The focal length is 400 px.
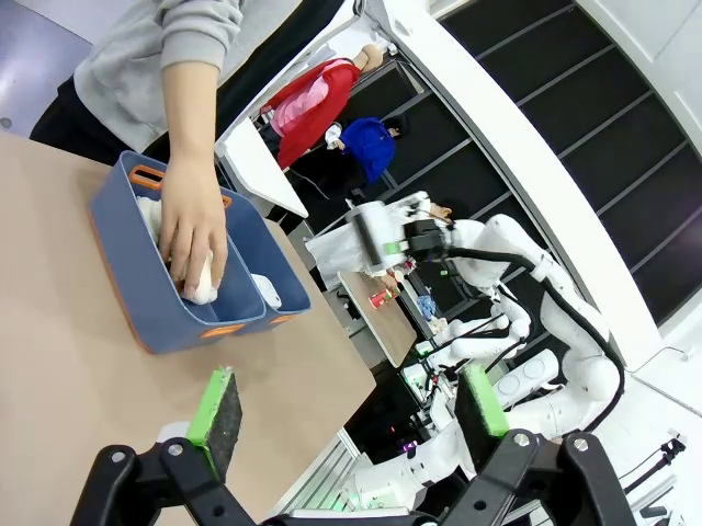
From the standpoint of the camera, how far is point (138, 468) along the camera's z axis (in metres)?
0.092

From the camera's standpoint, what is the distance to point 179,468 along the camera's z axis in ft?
0.296

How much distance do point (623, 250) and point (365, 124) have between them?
2.915 m

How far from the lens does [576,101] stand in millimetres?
3549

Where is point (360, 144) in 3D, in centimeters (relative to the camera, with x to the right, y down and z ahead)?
(10.7, -128.3, 395.2)

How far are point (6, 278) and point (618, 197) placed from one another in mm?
4318

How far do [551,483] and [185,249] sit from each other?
481mm

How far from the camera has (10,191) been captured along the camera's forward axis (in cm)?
34.8

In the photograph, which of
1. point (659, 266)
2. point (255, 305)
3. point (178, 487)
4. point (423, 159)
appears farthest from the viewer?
point (423, 159)

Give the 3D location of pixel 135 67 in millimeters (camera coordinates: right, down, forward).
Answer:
(-386, -363, 580)

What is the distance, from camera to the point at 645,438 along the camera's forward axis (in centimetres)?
198.9

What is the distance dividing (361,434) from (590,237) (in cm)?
287.1

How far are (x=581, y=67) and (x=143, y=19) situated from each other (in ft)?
15.138

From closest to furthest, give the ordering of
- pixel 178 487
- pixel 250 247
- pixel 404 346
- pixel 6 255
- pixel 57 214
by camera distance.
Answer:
pixel 178 487, pixel 6 255, pixel 57 214, pixel 250 247, pixel 404 346

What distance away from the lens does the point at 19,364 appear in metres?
0.269

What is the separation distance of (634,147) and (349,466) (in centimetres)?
416.3

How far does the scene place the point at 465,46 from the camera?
407.8 cm

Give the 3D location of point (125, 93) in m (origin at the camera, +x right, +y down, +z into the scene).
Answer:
(-0.416, -0.326, 0.608)

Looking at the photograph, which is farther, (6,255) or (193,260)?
(193,260)

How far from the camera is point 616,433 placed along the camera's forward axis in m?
2.303

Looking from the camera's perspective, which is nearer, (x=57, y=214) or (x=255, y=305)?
(x=57, y=214)

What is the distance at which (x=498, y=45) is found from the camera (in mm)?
3929

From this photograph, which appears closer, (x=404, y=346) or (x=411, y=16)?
(x=404, y=346)
